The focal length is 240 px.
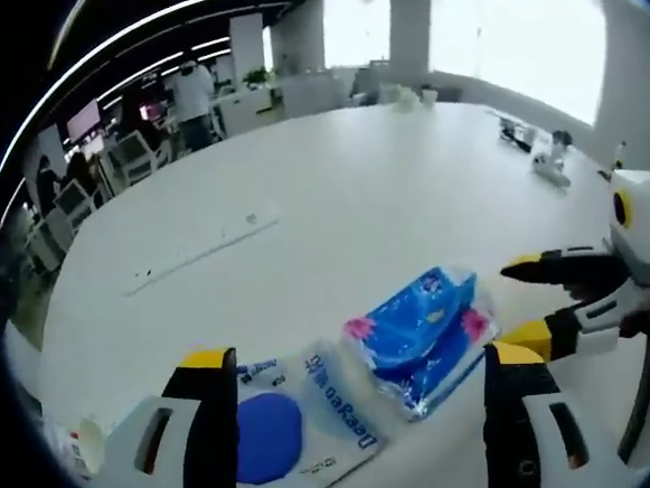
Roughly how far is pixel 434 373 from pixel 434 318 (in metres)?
0.051

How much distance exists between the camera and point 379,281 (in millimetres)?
253

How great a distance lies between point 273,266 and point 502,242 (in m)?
0.315

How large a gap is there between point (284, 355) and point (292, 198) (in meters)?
0.262

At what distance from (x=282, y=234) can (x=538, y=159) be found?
66.4 cm

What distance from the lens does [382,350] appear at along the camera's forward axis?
17.6cm

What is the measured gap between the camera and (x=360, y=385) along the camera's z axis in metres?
0.175

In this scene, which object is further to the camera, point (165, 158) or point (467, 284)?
point (165, 158)

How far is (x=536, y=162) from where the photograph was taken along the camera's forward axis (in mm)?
421

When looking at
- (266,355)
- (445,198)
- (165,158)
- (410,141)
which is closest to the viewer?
(266,355)

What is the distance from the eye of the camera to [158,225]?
40.2 centimetres

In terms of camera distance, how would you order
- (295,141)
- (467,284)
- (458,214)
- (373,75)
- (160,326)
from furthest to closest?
(373,75) > (295,141) > (458,214) > (160,326) > (467,284)

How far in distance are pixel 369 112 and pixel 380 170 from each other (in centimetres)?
53.0

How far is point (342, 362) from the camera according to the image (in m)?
0.193

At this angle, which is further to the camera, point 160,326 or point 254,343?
point 160,326

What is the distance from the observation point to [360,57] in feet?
8.376

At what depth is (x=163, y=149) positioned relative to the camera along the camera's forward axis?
1937mm

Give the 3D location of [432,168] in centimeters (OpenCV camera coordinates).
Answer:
(21.6, -15.7, 43.3)

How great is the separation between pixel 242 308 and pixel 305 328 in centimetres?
7.8

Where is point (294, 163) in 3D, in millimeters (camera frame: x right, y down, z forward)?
(-68, -174, 496)

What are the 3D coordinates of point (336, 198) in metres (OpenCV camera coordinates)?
(0.017, -0.073, 0.378)

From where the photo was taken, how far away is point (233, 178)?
19.29 inches

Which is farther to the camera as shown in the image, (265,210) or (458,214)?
(265,210)
